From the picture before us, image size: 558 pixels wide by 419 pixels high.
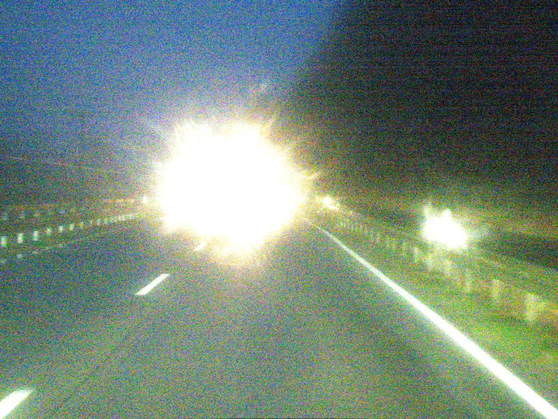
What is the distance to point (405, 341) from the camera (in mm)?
11597

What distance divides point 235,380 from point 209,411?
1.01 meters

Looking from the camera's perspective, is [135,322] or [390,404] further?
[135,322]

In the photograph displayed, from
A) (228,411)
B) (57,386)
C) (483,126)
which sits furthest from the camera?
(483,126)

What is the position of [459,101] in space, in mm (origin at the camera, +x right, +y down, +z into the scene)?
(6855, -4072, 45429)

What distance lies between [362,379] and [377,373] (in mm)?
613

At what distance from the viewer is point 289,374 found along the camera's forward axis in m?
9.39

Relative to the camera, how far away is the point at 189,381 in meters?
9.15

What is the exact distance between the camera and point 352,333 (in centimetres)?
1202

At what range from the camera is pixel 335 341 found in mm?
11570

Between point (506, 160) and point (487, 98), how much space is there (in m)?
6.00

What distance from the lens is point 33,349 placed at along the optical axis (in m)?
10.5

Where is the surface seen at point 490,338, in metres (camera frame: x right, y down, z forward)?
(2.07, 1.26, 11.72)

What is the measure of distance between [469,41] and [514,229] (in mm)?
19900

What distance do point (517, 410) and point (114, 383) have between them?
2.91 meters

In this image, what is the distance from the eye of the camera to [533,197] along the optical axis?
21.1m

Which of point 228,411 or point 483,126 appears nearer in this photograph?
point 228,411

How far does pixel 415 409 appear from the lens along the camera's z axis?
313 inches

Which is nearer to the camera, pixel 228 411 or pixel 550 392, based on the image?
pixel 228 411

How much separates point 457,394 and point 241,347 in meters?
2.86

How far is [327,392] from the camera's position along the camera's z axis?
875 centimetres

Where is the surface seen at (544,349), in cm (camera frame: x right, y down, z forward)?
(243, 127, 1092)

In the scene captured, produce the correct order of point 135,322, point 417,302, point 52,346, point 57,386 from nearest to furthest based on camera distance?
point 57,386
point 52,346
point 135,322
point 417,302
